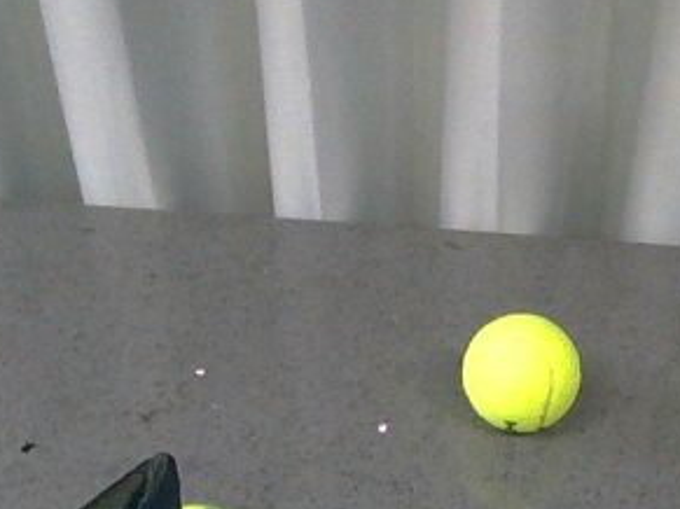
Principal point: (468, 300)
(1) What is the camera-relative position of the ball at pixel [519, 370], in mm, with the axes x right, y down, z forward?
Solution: 28, 38, 505
